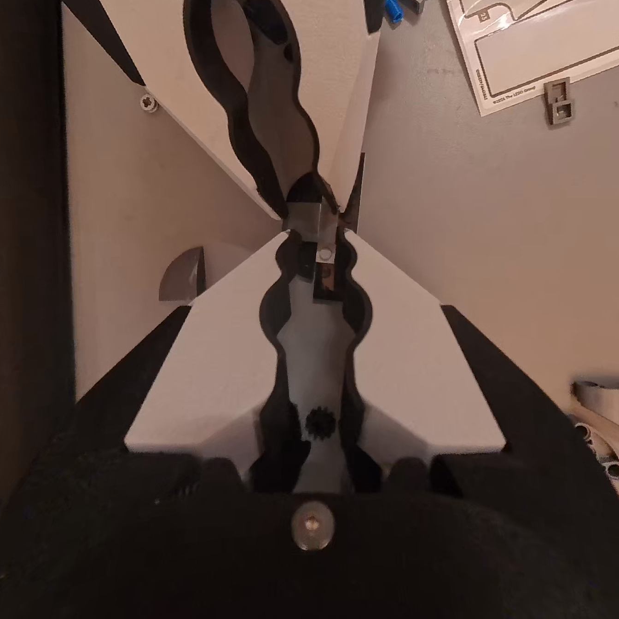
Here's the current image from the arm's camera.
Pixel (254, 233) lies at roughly 0.168m from the camera.
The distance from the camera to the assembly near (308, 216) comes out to 0.151m.
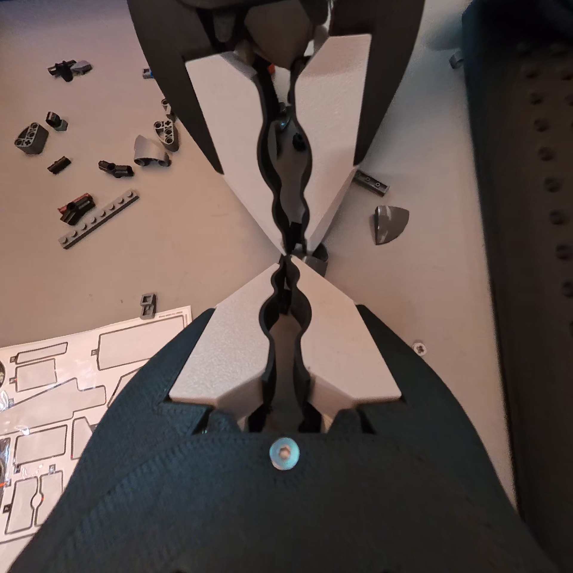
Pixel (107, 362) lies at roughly 0.154m from the camera.
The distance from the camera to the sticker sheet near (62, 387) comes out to 0.152m.
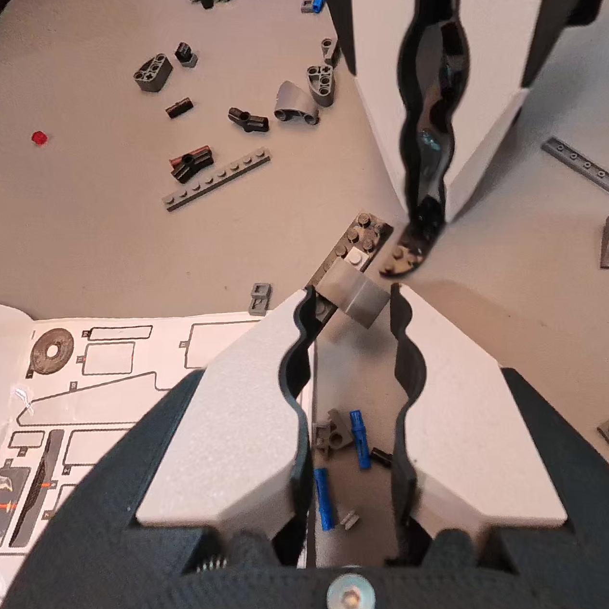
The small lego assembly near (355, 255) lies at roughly 0.154m from the camera.
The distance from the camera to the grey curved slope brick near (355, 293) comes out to 0.146m.
